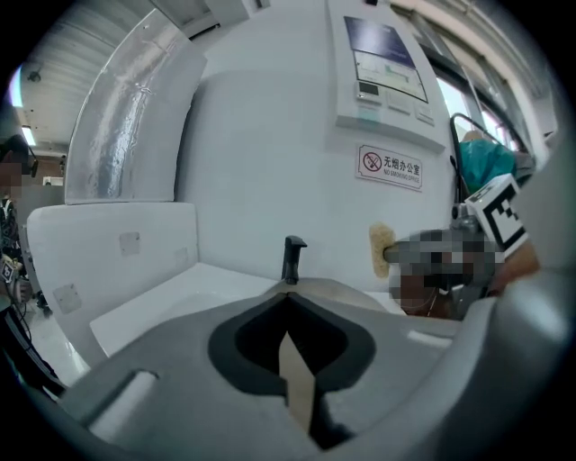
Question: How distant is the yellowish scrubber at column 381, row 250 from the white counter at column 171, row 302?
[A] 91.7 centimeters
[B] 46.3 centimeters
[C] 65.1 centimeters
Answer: [B]

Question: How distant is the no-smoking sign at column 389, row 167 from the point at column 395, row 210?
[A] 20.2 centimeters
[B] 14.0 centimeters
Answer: [B]

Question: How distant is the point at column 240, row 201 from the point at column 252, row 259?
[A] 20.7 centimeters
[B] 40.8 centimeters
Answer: [A]

